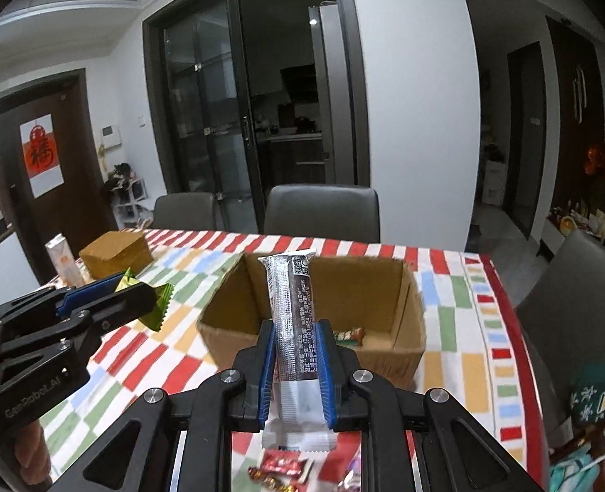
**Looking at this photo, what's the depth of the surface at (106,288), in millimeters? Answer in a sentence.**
Relative to the camera, the surface at (106,288) sits at a depth of 126 mm.

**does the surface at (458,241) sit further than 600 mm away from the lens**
Yes

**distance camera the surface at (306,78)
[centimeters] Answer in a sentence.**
Looking through the camera, the surface at (306,78) is about 298.2 cm away.

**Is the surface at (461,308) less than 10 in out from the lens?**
No

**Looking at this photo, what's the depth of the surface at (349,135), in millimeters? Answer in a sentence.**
Looking through the camera, the surface at (349,135) is about 1372 mm away.

